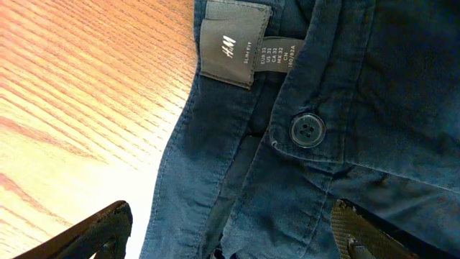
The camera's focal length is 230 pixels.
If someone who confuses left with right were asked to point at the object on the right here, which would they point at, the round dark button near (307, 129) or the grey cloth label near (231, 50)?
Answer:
The grey cloth label.
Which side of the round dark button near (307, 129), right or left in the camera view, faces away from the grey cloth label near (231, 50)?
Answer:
Right.
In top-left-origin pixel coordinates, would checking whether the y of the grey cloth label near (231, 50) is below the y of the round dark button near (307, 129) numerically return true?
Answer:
Yes.
